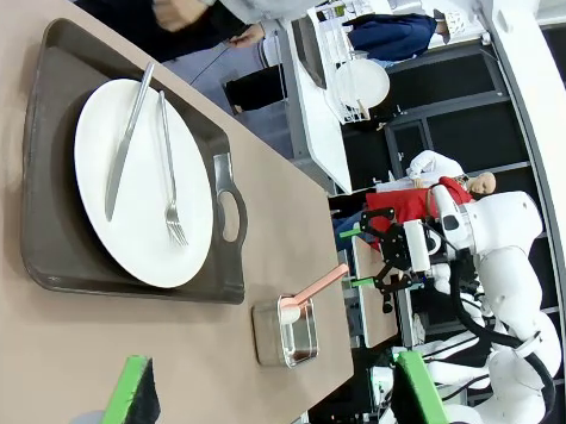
(1) What's the distance to the dark tray @ (50, 275) from the camera position in centimeters? Round it. Reply in plain English.
Solution: The depth is 35cm.
(2) Depth-wise, the roller @ (312, 293) or the spot at pixel (117, 213): which comes first? Reply in plain English.
Solution: The spot at pixel (117, 213) is nearer.
(3) distance from the roller @ (312, 293) to the pan @ (277, 338) in centimeters? Round it. Reply in plain English.
Solution: Around 11cm.
(4) Tell me how far into the scene the spot at pixel (339, 413) sits, measured from the camera. Give it in centimeters. Round it. Reply in plain English.
Solution: The spot at pixel (339, 413) sits about 201cm away.
(5) From this vantage point, how far off is the pan @ (277, 338) in centimeters? Round it. Reply in plain English.
Solution: It's roughly 67cm from the lens.
(6) Is the spot at pixel (524, 124) or the spot at pixel (60, 13) the nearer one? Reply in plain English.
Solution: The spot at pixel (60, 13).
(7) Along the viewing direction, how far away is the spot at pixel (410, 100) in centimeters? Round it. Reply in plain English.
Solution: About 492cm.
